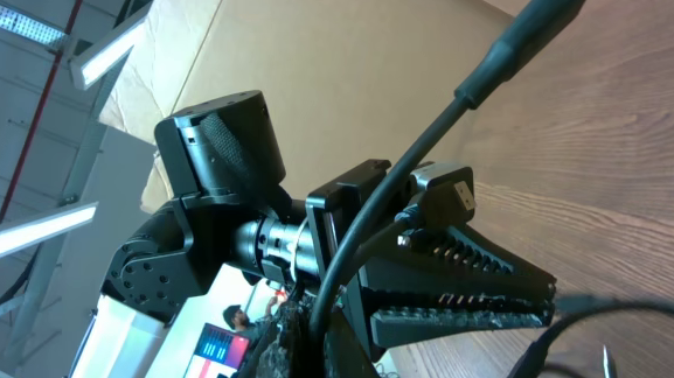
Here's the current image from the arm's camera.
**Question:** please estimate depth for point (168, 57)
**Answer:** about 90.6 cm

**Question:** how far behind point (459, 305), depth-wise, is point (138, 170)?
**Answer:** about 363.9 cm

**Question:** At what distance from the camera does point (301, 249) appear?
**Answer:** about 21.3 cm

**Question:** Hey, which is nearer the camera, point (418, 119) or point (570, 148)?
**Answer:** point (570, 148)

**Question:** Give me the range from the camera to point (443, 89).
**Answer:** about 95.7 cm

